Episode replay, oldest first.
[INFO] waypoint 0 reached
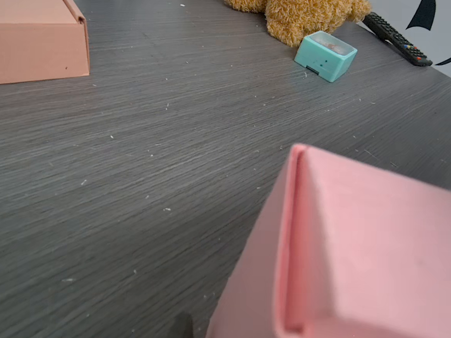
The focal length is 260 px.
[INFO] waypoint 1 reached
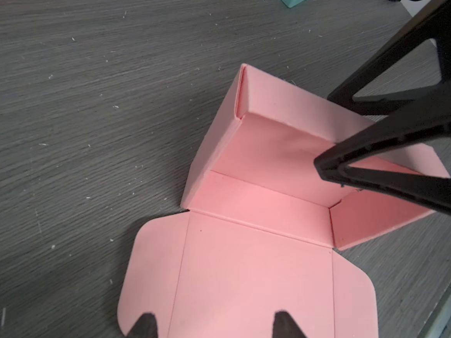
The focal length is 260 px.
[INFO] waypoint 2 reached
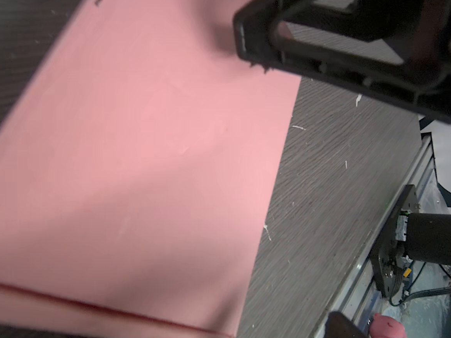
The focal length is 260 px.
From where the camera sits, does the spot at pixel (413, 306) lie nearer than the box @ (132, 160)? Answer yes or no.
No.
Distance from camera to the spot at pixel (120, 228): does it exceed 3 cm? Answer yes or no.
Yes.
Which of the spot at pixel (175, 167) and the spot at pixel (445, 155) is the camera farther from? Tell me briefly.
The farther one is the spot at pixel (445, 155).
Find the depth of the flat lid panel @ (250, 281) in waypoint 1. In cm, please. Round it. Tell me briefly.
Around 21 cm.
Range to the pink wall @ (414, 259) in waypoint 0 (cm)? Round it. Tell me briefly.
That's 6 cm.
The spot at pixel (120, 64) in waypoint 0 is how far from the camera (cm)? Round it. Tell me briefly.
Around 25 cm.
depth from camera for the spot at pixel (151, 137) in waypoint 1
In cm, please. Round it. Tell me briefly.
I'd estimate 22 cm.
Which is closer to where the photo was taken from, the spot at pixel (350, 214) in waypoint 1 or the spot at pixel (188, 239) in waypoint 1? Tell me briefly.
The spot at pixel (188, 239) in waypoint 1.
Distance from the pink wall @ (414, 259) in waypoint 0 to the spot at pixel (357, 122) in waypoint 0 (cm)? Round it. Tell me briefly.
It comes to 27 cm.
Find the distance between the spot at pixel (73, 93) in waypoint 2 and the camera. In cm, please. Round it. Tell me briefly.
The depth is 7 cm.
